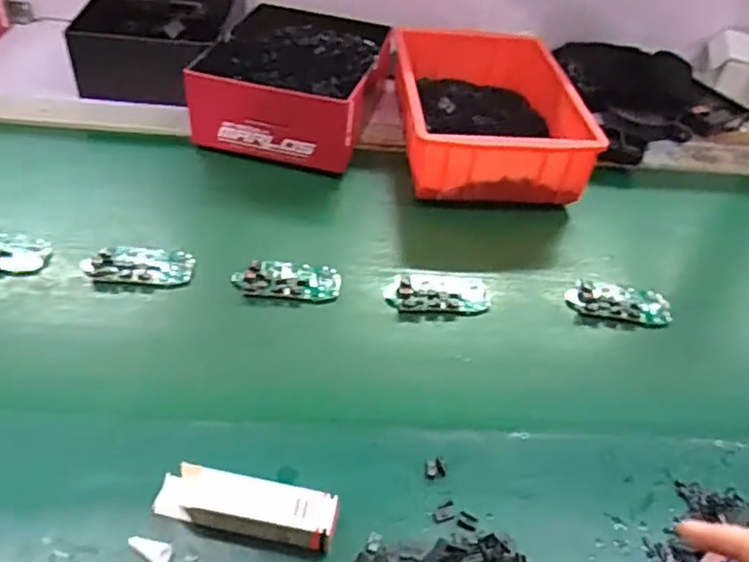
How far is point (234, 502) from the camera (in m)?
0.413
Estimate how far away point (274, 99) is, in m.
0.752
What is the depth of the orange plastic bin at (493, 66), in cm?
79.1
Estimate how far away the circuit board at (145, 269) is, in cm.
60.1
